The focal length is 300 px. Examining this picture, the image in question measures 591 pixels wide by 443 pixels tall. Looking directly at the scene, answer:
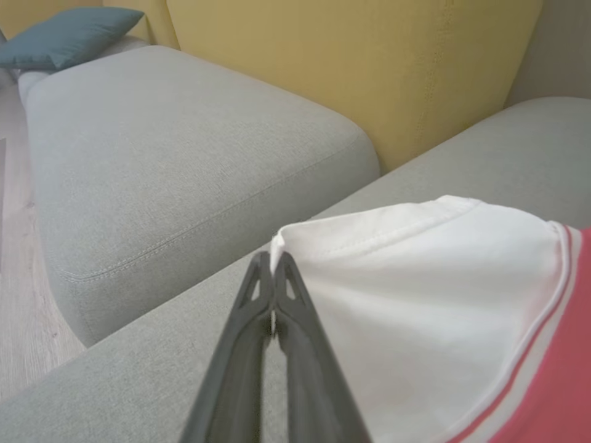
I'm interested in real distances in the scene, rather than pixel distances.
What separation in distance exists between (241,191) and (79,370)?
279 millimetres

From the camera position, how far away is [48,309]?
694 mm

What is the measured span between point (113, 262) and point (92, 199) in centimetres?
12.4

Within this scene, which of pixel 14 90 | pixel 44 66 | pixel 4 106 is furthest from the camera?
pixel 14 90

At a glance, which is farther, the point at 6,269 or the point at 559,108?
the point at 6,269

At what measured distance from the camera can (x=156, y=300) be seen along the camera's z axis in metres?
0.372

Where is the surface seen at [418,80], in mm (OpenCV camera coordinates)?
(194, -222, 493)

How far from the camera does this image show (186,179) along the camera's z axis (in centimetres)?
42.8

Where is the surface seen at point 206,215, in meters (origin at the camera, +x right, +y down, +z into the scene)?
(-0.121, -0.008, 0.402)

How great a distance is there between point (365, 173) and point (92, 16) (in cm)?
135.8

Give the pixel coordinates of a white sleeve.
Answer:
[432,295]

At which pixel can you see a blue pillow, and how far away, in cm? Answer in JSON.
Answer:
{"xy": [68, 34], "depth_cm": 106.8}

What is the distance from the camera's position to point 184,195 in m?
0.410

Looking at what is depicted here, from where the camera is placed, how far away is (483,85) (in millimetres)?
548

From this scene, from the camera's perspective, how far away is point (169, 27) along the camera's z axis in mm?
1179

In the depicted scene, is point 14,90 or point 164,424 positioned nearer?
point 164,424

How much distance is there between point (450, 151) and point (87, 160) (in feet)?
1.854

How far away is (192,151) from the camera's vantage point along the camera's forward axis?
470mm

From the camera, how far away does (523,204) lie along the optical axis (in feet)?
1.001
